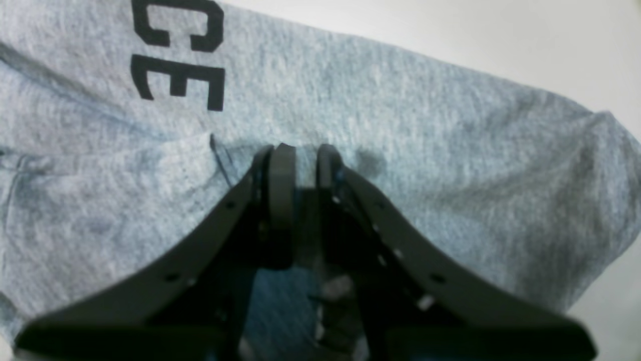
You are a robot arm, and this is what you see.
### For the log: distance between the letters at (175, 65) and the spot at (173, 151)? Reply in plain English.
The vector from the letters at (175, 65) to the spot at (173, 151) has a length of 3 cm.

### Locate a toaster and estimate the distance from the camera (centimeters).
I don't see the toaster anywhere in the frame.

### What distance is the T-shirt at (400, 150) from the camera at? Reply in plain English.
The camera is separated from the T-shirt at (400, 150) by 12 cm.

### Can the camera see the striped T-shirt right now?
No

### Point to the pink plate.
The camera can't see the pink plate from here.

